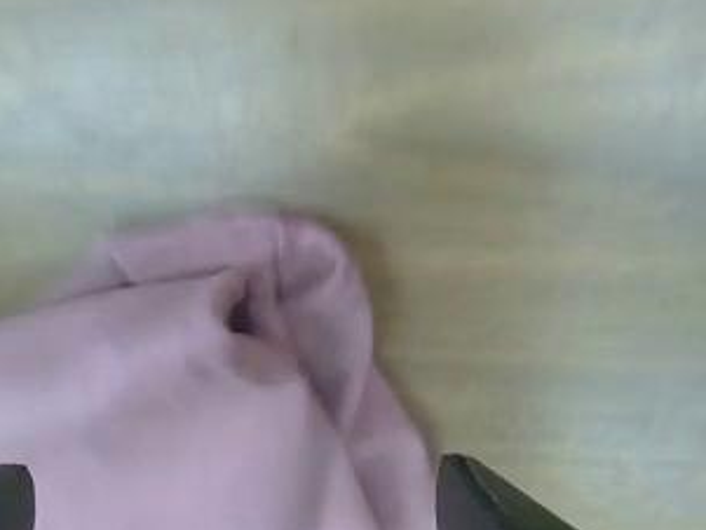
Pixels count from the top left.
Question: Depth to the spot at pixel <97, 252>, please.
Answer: 254 mm

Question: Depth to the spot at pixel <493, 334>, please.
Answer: 250 mm

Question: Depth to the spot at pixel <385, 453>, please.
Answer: 258 mm

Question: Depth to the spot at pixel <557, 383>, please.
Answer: 251 mm

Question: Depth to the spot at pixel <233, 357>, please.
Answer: 246 mm

